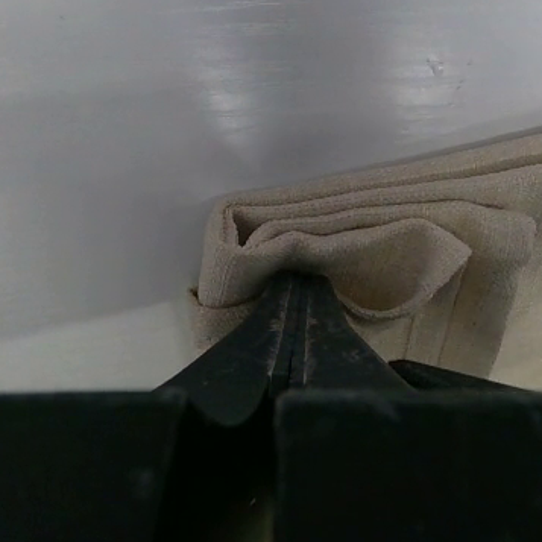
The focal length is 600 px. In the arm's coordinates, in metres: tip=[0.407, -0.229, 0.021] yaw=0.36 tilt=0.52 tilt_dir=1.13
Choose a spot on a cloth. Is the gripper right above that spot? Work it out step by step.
Cloth: pixel (526, 261)
Where the gripper would land: (294, 269)
Error right in the image ≈ 0.062 m
Error up in the image ≈ -0.004 m
Image right, in the arm's axes = (cos(yaw), sin(yaw)) = (cos(0.36), sin(0.36)) = (0.936, 0.352)
Image up, in the arm's axes = (-sin(yaw), cos(yaw)) = (-0.352, 0.936)
Move = error right * image right + error up * image up = 0.062 * (0.936, 0.352) + (-0.004) * (-0.352, 0.936) = (0.059, 0.018) m
New position = tip + move = (0.407, -0.229) + (0.059, 0.018) = (0.466, -0.211) m
Length of the move = sqrt(0.059^2 + 0.018^2) = 0.062 m
Lined up (within 0.02 m)? 0.062 >= 0.02, so no
